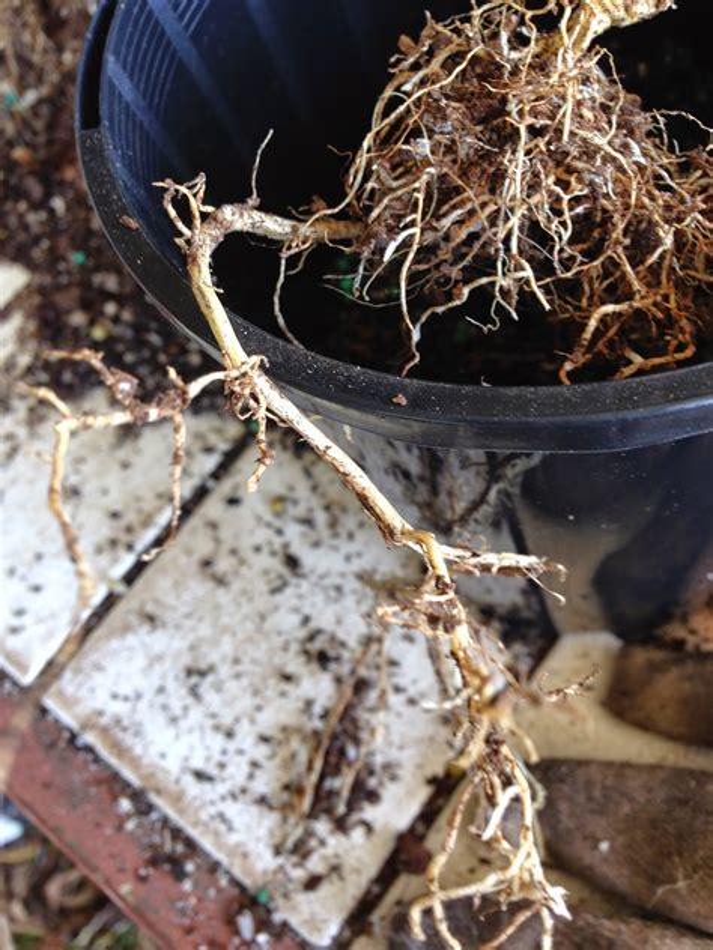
Looking at the picture, what's the actual width of the white stone tile at (262, 686)? About 17.8 centimetres.
closer one? the white stone tile at (262, 686) / the brown root at (409, 605) The brown root.
Quick check: how far is the white stone tile at (262, 686) from the brown root at (409, 605)? About 24.2 centimetres.
